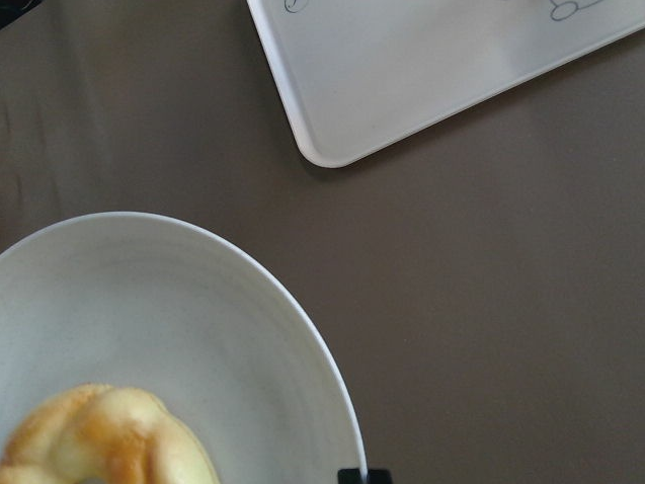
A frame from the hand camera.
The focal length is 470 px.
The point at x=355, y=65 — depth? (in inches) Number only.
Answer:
15.6
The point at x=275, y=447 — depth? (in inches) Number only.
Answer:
7.4
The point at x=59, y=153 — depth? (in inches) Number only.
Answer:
20.2
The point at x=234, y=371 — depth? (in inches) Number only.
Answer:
7.7
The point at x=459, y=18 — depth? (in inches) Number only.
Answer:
14.6
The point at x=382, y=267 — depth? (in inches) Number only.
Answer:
14.7
